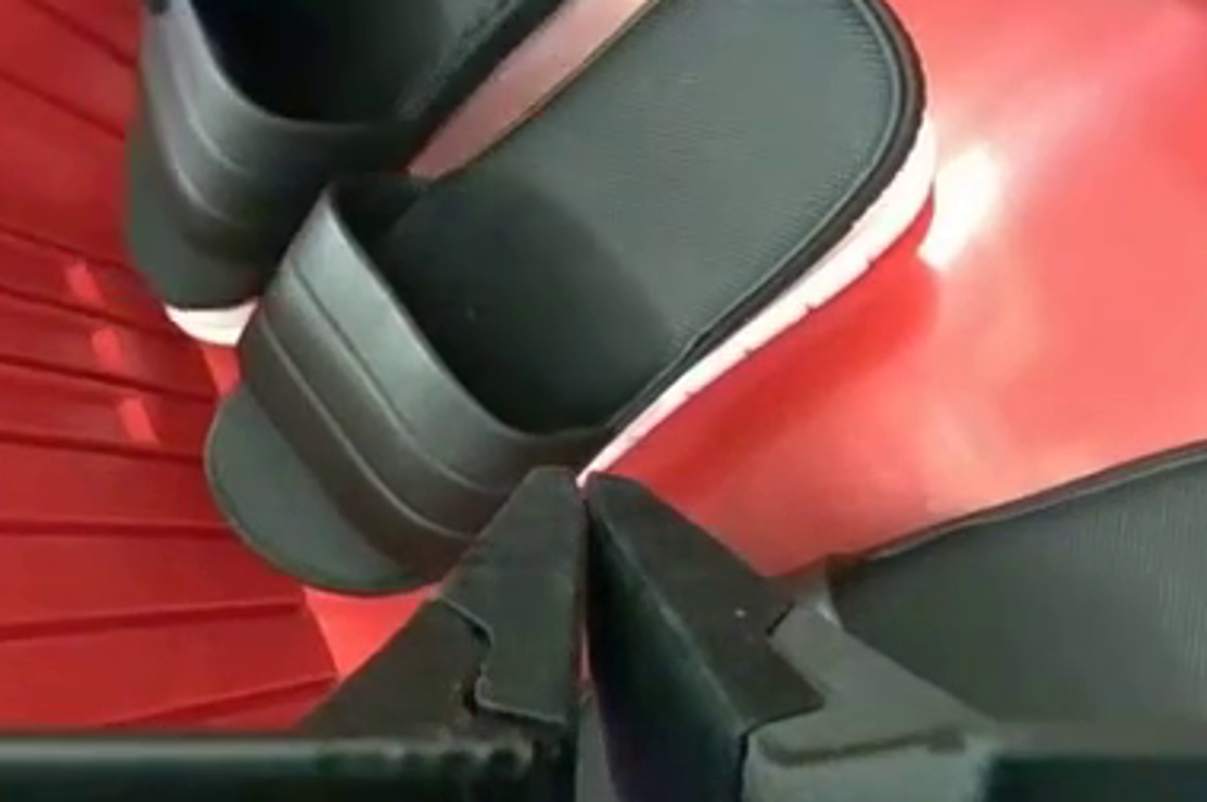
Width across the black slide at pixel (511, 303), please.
8.9 cm.
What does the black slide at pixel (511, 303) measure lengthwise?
23.9 cm.
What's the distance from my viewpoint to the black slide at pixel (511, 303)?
29.3 cm.
